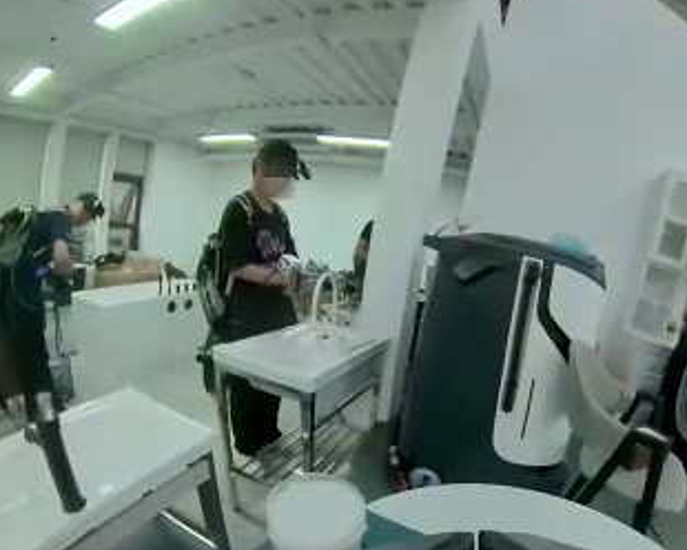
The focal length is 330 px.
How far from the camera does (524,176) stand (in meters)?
2.281

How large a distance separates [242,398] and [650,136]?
321.6cm

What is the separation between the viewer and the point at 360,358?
4.904 ft

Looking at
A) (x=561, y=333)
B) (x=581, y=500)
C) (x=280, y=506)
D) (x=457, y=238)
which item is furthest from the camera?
(x=457, y=238)

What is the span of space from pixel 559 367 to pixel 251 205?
1.553 m

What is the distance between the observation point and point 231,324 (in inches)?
67.82

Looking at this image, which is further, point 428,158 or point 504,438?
point 428,158

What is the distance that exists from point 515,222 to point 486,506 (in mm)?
2347

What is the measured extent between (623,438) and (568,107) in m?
2.495

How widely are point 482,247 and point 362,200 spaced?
15.514 feet

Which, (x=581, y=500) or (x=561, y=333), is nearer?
(x=581, y=500)

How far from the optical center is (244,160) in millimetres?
5991

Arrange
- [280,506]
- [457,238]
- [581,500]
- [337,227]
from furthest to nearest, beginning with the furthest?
[337,227], [457,238], [581,500], [280,506]

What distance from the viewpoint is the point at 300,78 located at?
3.800 m

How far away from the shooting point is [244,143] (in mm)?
5929

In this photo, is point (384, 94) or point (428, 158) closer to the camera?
point (428, 158)

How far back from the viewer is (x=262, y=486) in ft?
4.460

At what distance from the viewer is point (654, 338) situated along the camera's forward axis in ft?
4.809

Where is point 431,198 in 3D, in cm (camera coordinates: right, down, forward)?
(42.5, -40.4, 172.9)

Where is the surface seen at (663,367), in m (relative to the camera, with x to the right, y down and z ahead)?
(1.855, 0.450, 1.318)

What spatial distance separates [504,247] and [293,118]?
4.435 m

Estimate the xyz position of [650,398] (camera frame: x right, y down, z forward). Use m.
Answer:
(1.140, 0.419, 0.844)

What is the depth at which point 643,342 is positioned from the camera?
1407 millimetres
